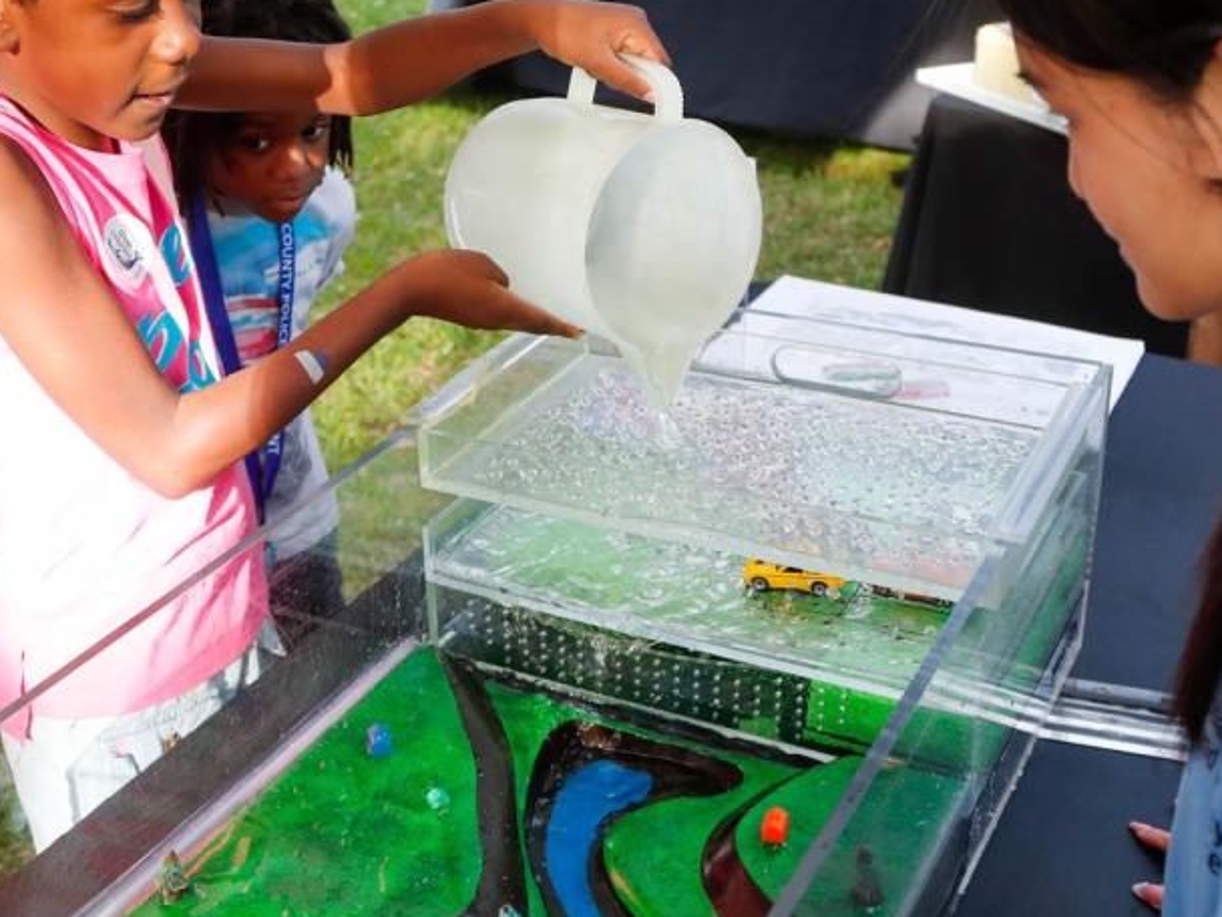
From the image, the width of the white plastic pitcher is estimated at 17 cm.
